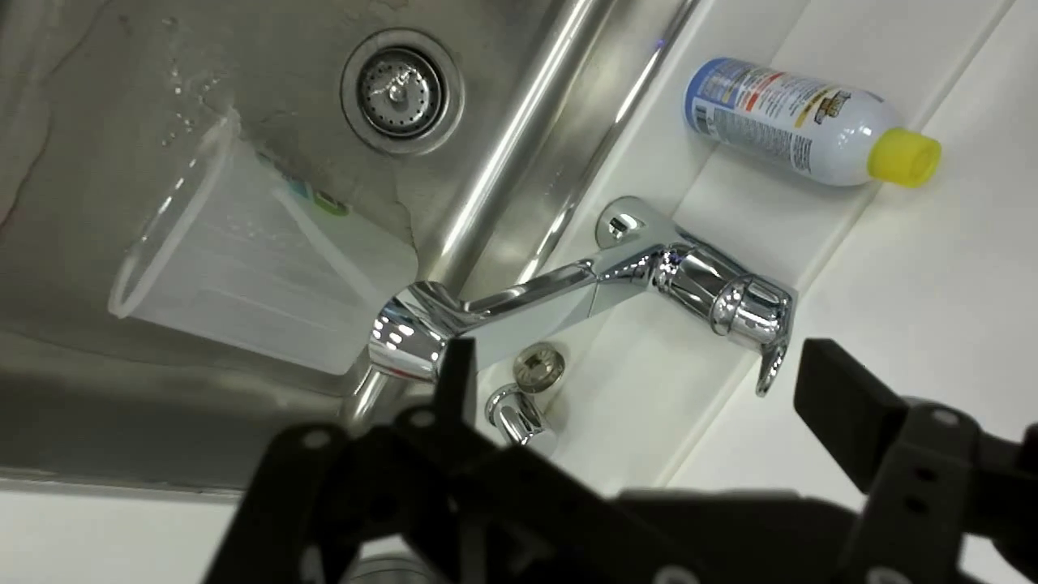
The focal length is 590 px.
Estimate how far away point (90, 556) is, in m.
0.475
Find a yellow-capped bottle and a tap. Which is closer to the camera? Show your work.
Yellow-capped bottle: pixel (816, 124), depth ≈ 41.2 cm
Tap: pixel (654, 258), depth ≈ 45.7 cm
Depths: 41.2 < 45.7
Closer to the camera: yellow-capped bottle
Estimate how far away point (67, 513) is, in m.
0.449
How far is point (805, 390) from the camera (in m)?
0.154
